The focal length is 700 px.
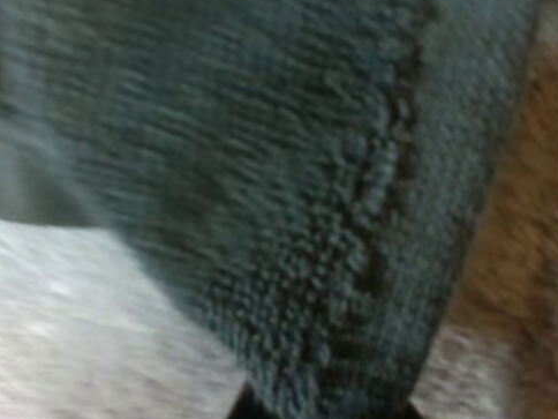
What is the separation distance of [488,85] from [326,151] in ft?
0.08

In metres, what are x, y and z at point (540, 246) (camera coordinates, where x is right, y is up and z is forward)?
(0.043, -0.006, 0.116)

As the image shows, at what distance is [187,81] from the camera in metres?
0.11

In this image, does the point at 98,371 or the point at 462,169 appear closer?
the point at 462,169

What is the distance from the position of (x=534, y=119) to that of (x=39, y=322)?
113 mm

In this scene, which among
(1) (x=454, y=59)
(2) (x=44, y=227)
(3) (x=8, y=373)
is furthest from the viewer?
(3) (x=8, y=373)

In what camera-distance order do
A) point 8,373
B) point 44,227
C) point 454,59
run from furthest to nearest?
1. point 8,373
2. point 44,227
3. point 454,59

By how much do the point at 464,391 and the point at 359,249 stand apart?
4.3cm

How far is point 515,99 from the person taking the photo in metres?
0.10

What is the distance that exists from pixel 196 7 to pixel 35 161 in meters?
0.04

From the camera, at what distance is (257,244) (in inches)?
4.16

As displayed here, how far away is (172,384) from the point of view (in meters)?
0.15

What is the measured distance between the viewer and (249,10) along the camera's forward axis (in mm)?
103

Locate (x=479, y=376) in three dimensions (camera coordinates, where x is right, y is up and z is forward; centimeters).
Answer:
(3.5, -3.0, 12.4)

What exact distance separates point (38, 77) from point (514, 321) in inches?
3.50

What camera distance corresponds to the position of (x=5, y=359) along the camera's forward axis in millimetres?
165

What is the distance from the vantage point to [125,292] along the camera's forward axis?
0.14 meters

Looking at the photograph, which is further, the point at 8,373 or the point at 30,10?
the point at 8,373

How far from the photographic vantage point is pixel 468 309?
122mm

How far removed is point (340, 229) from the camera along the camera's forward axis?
0.333 feet

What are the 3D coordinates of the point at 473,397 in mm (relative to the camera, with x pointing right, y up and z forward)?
(35, -34, 125)

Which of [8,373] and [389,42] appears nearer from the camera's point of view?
[389,42]

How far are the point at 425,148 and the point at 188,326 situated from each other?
2.63 inches
